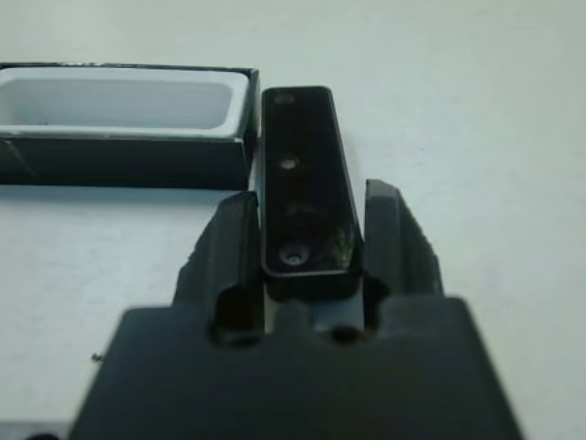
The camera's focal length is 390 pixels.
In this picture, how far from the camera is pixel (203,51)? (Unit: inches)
The depth is 8 in.
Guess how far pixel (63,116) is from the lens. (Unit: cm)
About 16 cm from the camera.
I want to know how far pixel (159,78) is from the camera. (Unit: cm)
Around 15 cm.
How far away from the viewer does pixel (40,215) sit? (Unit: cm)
The camera is 13 cm from pixel (40,215).
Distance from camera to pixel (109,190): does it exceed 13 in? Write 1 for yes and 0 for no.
0
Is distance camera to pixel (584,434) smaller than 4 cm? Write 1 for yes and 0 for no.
0
